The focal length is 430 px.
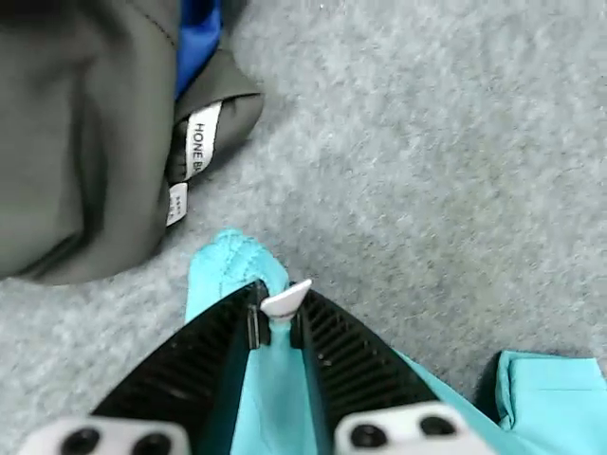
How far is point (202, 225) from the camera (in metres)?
0.192

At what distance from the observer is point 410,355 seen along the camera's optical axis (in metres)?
0.216

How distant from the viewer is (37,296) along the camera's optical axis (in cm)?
18.5

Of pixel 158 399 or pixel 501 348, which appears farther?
pixel 501 348

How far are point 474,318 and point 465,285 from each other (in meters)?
0.018

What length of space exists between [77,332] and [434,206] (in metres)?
0.174

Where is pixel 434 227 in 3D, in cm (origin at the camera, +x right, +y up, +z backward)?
(6.9, -0.3, -21.0)

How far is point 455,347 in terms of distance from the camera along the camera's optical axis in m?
0.217

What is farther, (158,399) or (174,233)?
(174,233)

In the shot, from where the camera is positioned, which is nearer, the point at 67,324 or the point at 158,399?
the point at 158,399

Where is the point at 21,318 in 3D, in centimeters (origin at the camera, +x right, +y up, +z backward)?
(-11.6, -4.1, -18.5)

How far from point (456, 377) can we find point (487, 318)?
0.034 m

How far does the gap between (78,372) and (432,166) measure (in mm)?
188

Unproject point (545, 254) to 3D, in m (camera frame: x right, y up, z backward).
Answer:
(0.130, -0.017, -0.223)

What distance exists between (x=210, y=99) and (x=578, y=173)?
18.6cm

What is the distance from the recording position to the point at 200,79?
0.184 metres

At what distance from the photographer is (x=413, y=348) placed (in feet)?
0.705

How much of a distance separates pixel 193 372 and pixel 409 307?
0.474 feet

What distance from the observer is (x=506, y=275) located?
221mm

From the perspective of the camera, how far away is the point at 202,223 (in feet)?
0.630

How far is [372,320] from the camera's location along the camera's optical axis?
211 mm
